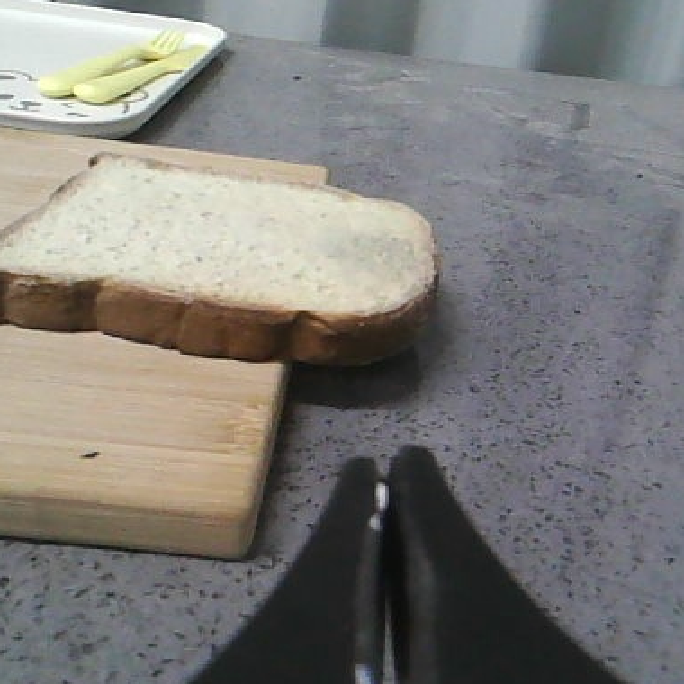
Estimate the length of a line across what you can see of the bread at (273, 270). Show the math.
Actual size ≈ 13.8 cm
Endpoints: (1, 233), (434, 292)
Size in the image = √((434 - 1)² + (292 - 233)²) = 437 px
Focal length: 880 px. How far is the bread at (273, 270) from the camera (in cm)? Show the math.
Distance from the camera = focal length × actual size / size in the image = 880 × 13.8 / 437 = 27.8 cm
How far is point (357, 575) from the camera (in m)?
0.083
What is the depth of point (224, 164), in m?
0.410
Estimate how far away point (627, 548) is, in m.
0.234
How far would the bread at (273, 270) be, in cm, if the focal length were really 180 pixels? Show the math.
Distance from the camera = focal length × actual size / size in the image = 180 × 13.8 / 437 = 5.7 cm
